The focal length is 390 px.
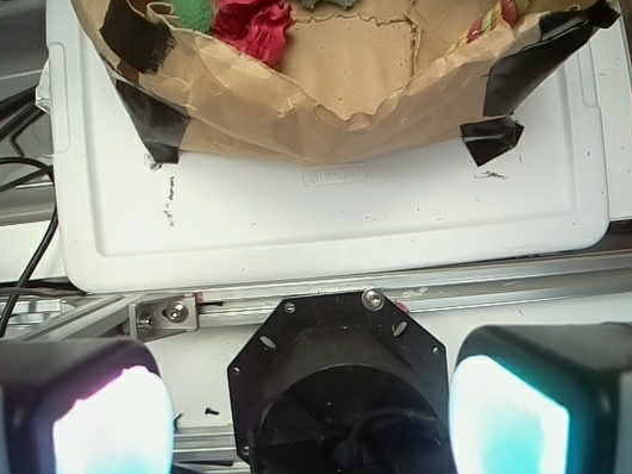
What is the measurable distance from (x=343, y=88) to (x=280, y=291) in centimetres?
15.7

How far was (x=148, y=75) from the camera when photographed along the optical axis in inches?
6.74

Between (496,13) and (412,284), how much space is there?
0.632 feet

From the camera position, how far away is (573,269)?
29.8 centimetres

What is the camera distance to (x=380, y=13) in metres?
0.290

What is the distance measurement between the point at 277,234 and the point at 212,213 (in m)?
0.051

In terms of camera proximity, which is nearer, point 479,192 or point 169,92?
point 169,92

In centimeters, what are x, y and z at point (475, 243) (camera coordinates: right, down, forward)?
(11.8, 0.5, 29.3)

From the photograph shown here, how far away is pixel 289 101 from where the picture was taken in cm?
15.4

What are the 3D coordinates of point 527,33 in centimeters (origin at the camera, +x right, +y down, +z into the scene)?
(8.9, -8.4, 15.8)

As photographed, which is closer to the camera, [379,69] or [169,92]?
[169,92]

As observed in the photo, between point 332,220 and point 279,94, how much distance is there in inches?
5.74

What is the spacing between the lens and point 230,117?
17.4 cm

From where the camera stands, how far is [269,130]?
17.3cm

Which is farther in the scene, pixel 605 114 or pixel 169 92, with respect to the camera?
pixel 605 114

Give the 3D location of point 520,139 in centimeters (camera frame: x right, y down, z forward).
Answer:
(15.4, -7.3, 29.4)

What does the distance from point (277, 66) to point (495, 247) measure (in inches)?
8.27

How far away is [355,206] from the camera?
29.1cm

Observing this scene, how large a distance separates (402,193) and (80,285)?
0.252 metres

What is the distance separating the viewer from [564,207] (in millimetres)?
295

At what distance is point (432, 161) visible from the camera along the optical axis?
29.3cm
